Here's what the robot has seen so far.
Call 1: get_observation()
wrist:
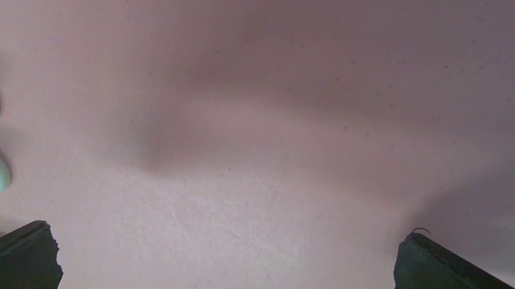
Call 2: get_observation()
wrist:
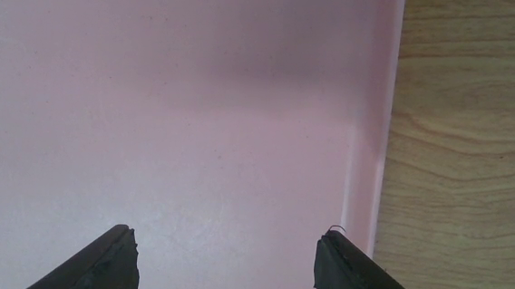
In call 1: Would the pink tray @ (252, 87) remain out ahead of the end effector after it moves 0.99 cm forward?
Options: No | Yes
Yes
